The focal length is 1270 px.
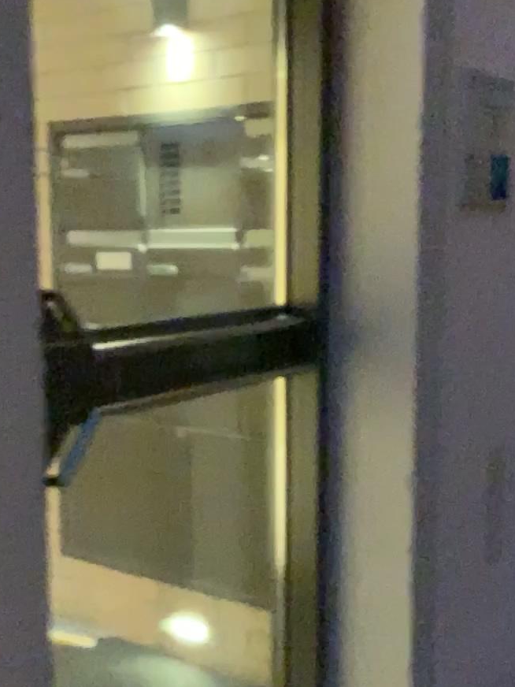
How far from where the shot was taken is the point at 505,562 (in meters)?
3.30

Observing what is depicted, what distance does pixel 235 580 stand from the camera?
3006 mm

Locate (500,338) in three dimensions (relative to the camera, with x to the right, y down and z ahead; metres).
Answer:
(0.60, -0.01, 3.15)

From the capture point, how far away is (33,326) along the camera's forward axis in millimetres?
1644

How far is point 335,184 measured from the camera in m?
2.77

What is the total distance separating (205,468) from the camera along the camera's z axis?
302 cm

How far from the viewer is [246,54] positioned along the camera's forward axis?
2860mm

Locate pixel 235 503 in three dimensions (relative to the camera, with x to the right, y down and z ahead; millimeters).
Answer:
(-54, 377, 2977)

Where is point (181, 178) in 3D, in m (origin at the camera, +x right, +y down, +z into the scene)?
(-0.22, -0.47, 3.71)

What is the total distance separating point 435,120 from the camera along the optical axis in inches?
109

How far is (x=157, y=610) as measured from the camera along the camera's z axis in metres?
3.97

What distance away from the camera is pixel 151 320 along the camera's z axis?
2383 millimetres
